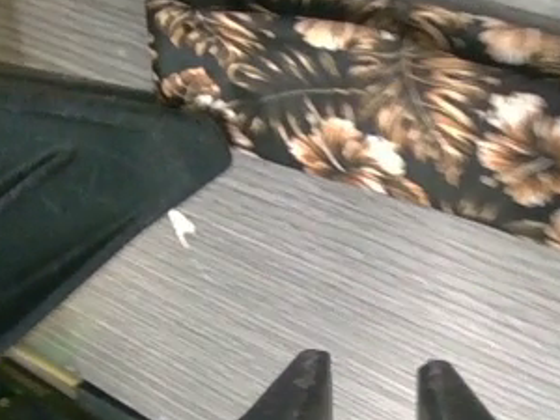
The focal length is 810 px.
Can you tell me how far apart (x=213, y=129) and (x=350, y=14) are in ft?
0.131

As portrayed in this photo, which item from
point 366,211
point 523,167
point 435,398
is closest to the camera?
point 435,398

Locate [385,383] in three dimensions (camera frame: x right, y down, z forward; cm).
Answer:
(3.1, 5.1, 23.1)

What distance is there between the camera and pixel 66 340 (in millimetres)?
340

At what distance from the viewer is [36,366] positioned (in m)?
0.366

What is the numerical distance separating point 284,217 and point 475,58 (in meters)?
0.085

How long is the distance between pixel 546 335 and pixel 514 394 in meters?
0.022

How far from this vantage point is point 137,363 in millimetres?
312

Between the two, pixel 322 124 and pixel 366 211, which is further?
pixel 366 211

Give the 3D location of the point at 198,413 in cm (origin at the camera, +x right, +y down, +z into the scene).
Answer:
(-2.9, 7.5, 30.0)

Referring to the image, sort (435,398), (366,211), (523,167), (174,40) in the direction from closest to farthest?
1. (435,398)
2. (523,167)
3. (174,40)
4. (366,211)

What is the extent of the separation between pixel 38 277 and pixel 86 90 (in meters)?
0.041

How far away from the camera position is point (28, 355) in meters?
0.365

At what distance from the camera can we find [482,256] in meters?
0.193

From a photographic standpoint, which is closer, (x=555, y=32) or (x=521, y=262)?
(x=555, y=32)

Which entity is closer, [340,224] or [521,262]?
[521,262]

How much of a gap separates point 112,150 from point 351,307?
0.276ft

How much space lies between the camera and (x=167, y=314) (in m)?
0.288

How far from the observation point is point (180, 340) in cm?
28.8

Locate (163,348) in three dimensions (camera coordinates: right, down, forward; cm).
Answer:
(-4.1, 5.0, 29.7)

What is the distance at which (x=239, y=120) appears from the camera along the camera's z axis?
18.6 centimetres

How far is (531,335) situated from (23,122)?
4.87 inches

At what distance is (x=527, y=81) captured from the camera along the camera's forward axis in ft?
0.504
